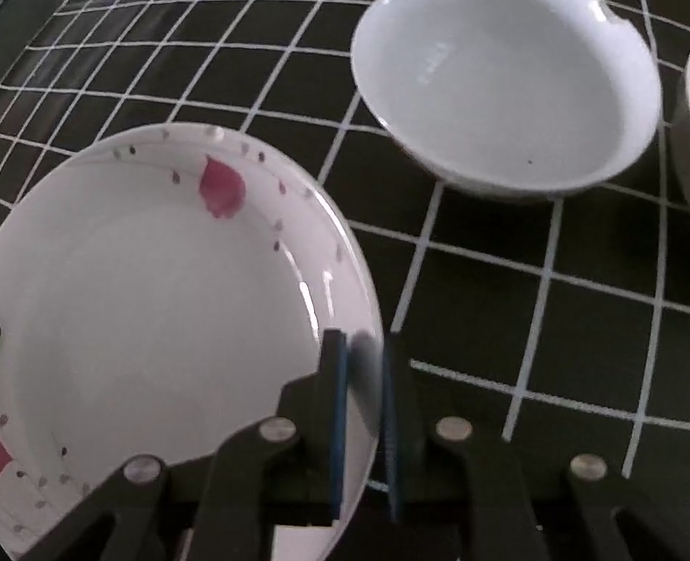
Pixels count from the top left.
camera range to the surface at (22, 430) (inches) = 6
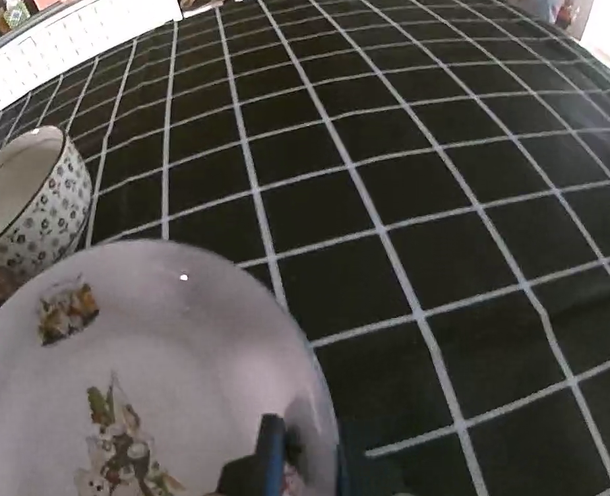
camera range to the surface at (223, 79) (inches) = 12
